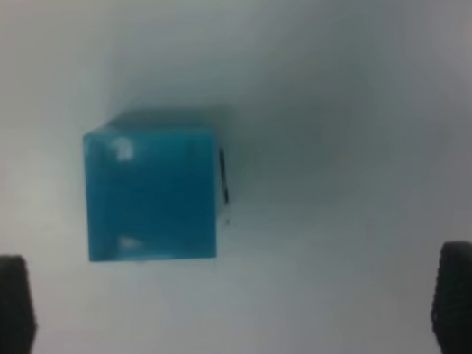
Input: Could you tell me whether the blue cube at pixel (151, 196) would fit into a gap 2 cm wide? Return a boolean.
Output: false
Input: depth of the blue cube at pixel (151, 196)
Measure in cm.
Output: about 16.1 cm
